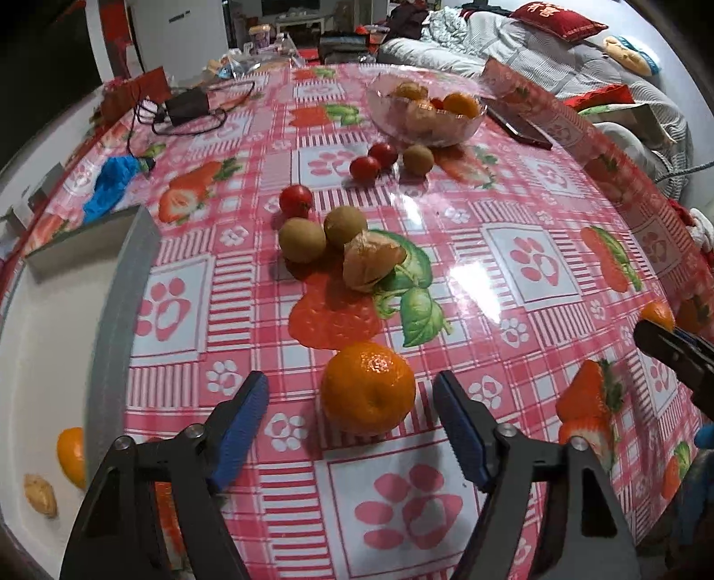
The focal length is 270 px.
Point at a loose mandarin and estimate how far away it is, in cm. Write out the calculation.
Position in the image: (368, 387)
Endpoints: (328, 361), (404, 418)
Apparent size = √((404 − 328)² + (418 − 361)²) = 95 px
Actual size ≈ 3.6 cm
Distance from the camera = focal length × actual size ÷ apparent size = 270 × 3.6 ÷ 95 = 10.2 cm
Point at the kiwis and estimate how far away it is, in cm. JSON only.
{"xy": [321, 234], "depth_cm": 14.2}
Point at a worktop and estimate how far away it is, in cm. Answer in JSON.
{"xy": [513, 276], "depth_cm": 15.4}
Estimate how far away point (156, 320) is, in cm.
13.7
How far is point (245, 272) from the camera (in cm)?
15.3
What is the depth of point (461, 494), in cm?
9.5
